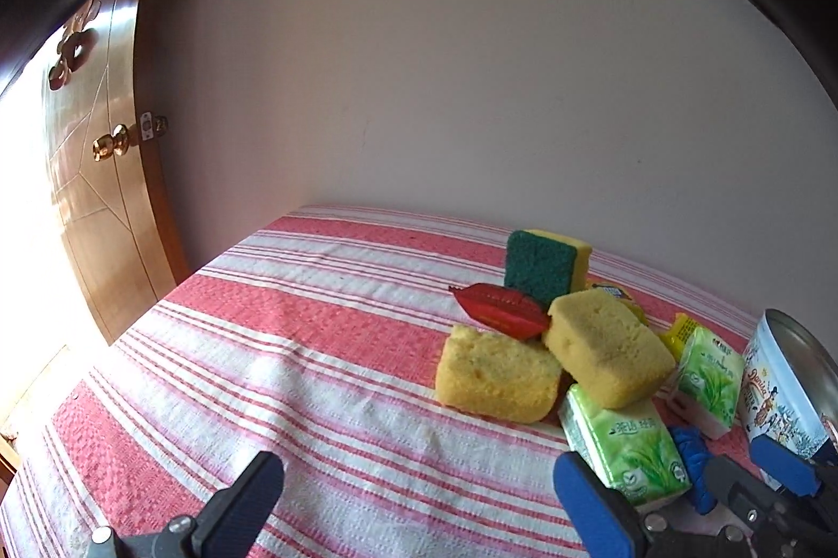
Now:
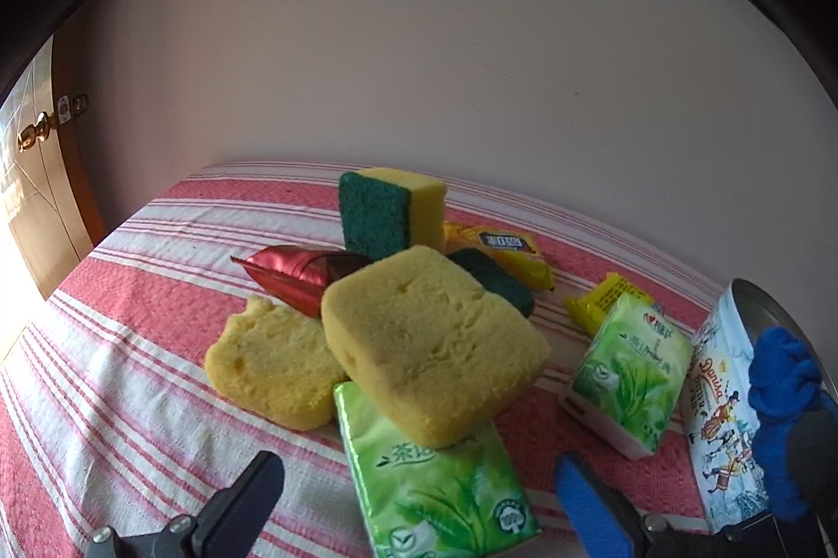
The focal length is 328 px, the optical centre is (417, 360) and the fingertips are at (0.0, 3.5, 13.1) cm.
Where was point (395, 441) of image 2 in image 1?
[615, 420]
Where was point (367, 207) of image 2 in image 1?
[538, 258]
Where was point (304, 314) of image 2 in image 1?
[513, 337]
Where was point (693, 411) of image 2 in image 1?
[747, 409]
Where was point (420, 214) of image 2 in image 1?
[578, 266]
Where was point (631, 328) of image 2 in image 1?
[707, 349]
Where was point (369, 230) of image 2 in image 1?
[535, 276]
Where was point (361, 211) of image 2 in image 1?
[531, 261]
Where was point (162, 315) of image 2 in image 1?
[334, 334]
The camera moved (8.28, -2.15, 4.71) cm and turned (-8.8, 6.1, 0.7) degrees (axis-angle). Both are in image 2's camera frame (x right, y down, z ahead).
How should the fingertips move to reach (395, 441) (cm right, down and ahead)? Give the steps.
In image 1: (615, 420)
Lens distortion: too large to triangulate
Depth ~ 10.2 cm
Right of the camera = (x - centre x) * depth / focal length = (395 - 417) * 10.2 / 328 = -0.7 cm
Down from the camera = (y - centre y) * depth / focal length = (441 - 360) * 10.2 / 328 = 2.5 cm
From the fingertips = (right, down, depth) - fingertips = (-0.7, 2.5, 10.2) - (0.0, 3.5, 13.1) = (-0.7, -1.0, -2.9) cm
Between the fingers? maybe
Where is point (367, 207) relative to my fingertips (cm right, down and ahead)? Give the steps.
In image 1: (538, 258)
Lens distortion: too large to triangulate
Depth ~ 14.7 cm
Right of the camera ~ -2.5 cm
Down from the camera ~ -7.5 cm
From the fingertips = (right, down, depth) - fingertips = (-2.5, -7.5, 14.7) - (0.0, 3.5, 13.1) = (-2.5, -11.0, 1.6) cm
Between the fingers? no
